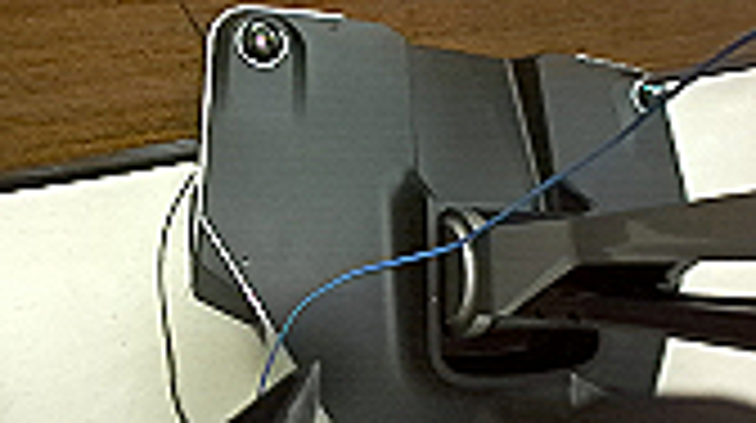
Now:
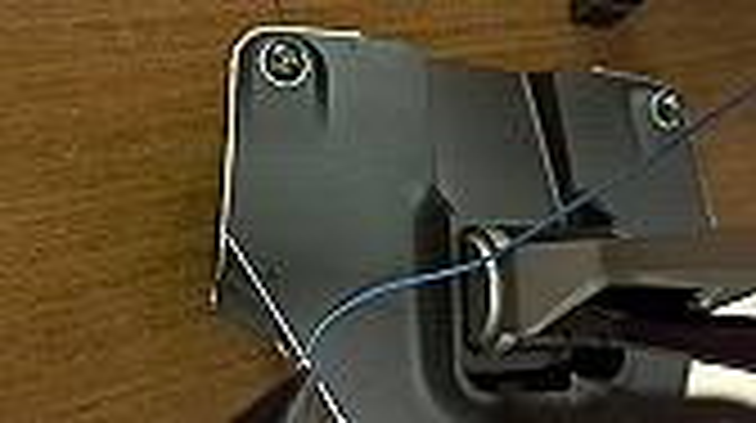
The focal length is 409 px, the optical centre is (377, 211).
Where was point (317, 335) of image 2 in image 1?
[294, 316]
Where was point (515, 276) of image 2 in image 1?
[489, 257]
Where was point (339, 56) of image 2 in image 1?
[320, 38]
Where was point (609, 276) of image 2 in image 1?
[582, 254]
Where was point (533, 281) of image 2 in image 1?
[507, 262]
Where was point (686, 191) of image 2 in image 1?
[665, 177]
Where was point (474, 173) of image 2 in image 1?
[455, 157]
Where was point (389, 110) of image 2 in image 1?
[368, 92]
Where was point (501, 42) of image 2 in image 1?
[486, 27]
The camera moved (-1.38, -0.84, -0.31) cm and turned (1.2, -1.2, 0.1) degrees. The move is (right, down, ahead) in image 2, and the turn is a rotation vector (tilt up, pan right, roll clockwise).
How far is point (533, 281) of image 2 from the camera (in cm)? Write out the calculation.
In image 1: (507, 262)
Lens distortion: small
Corrected for the turn = (507, 262) rotated by (-1.2, 1.2, -0.1) degrees = (517, 271)
Parallax in x = 517 - 533 = -16 px
Pixels from centre = 517 - 377 = 140 px
Depth = (focal length · move right - pixels from centre · move ahead) / parallax = (409 · (-1.38) - 140 · (-0.31)) / (-16) = (-564.42 - (-43.4)) / (-16) = -521.02 / (-16) = 32.6 cm
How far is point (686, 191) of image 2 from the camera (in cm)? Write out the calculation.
In image 1: (665, 177)
Lens distortion: small
Corrected for the turn = (665, 177) rotated by (-1.2, 1.2, -0.1) degrees = (677, 185)
Parallax in x = 677 - 686 = -9 px, too small to triangulate
Estimated depth ≈ 58.9 cm
